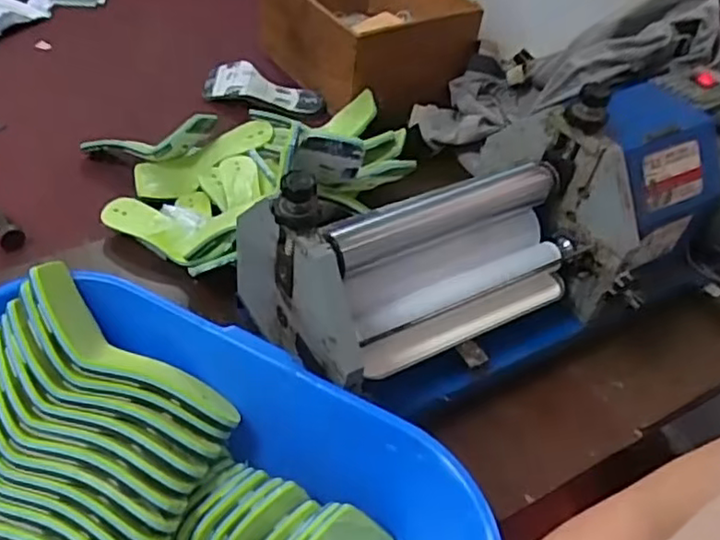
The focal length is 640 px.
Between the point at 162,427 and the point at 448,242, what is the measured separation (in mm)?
344

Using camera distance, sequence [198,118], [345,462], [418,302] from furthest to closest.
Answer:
[198,118], [418,302], [345,462]

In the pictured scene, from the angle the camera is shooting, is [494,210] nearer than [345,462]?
No

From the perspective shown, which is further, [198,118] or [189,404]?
[198,118]

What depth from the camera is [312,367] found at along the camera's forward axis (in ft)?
2.104

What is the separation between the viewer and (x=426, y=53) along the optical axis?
3.722ft

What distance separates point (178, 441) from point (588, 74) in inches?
29.12

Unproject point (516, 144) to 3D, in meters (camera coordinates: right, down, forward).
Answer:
(0.182, -0.148, 0.796)

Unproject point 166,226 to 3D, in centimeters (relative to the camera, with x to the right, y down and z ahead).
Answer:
(-26.4, -5.9, 85.4)

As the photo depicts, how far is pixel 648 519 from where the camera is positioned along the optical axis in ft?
1.157

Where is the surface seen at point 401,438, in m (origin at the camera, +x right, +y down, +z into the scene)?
(0.033, 0.139, 0.537)

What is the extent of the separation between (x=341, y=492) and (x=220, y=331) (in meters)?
0.179

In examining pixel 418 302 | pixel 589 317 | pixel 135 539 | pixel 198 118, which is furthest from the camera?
pixel 198 118

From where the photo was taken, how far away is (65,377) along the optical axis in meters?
0.515

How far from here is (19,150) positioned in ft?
3.169

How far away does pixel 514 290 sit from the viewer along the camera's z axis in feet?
2.458

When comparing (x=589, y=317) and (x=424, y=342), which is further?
(x=589, y=317)

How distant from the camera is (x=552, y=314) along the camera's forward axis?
77.9cm

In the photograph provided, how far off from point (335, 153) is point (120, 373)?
37.4cm

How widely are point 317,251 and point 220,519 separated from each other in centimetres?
24.7

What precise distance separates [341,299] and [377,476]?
0.565ft

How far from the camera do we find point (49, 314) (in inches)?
20.22

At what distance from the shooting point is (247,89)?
1119 millimetres
